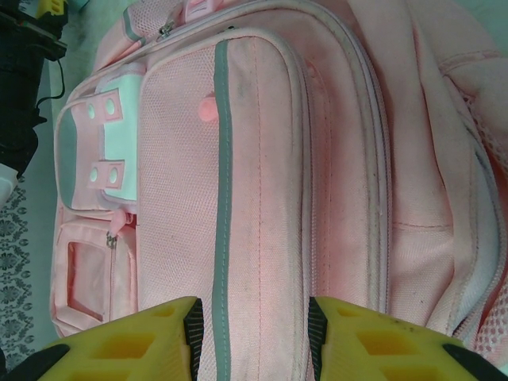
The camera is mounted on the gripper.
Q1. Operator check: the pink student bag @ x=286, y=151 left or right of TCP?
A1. Right

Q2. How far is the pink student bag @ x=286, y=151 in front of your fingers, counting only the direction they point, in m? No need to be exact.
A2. 0.07 metres

